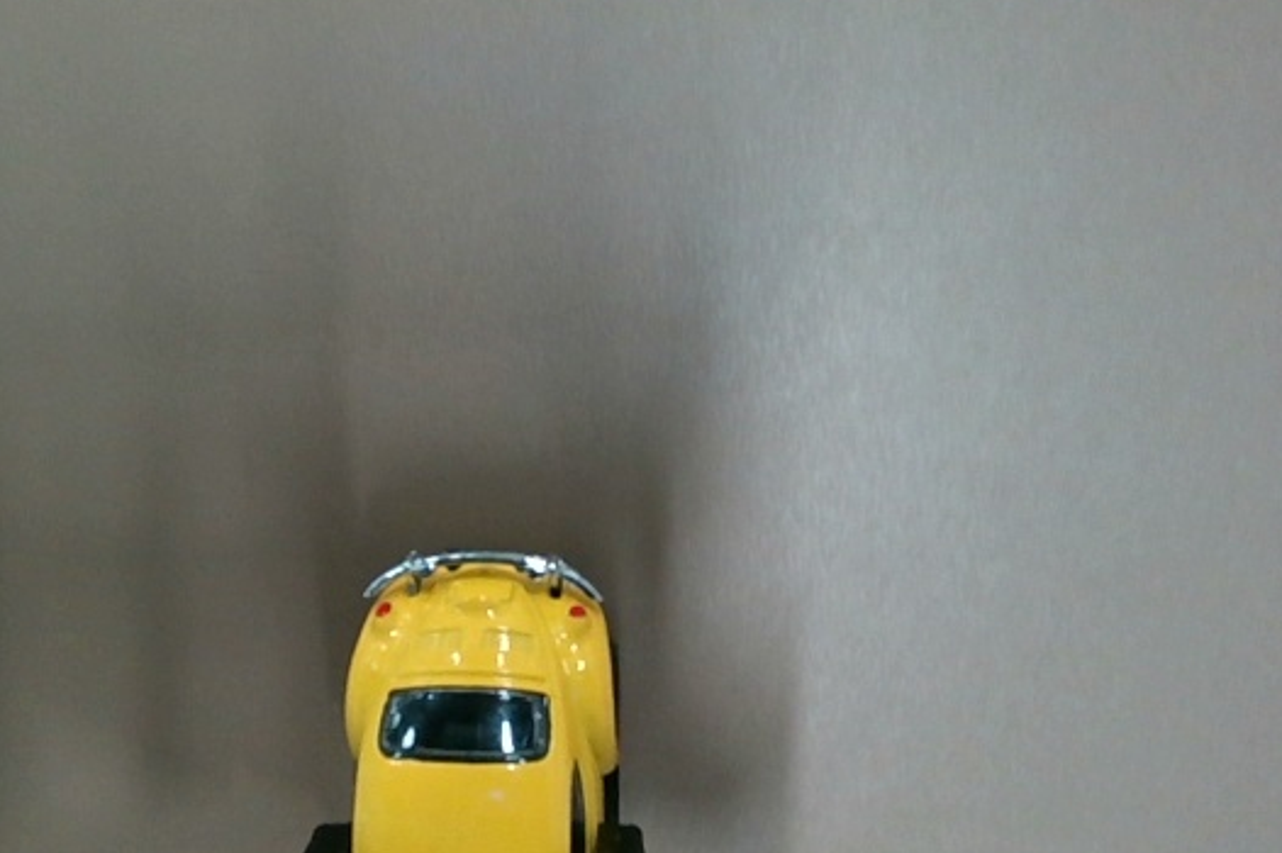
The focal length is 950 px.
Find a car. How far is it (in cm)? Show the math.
Position in the image: (481, 673)
Endpoints: (354, 822), (600, 822)
Size in the image = 600 − 354 = 246 px
Actual size ≈ 3.8 cm
Distance = focal length × actual size ÷ size in the image = 950 × 3.8 ÷ 246 = 14.7 cm
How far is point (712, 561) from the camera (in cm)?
16.7
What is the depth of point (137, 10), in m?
0.162
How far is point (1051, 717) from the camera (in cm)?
16.5
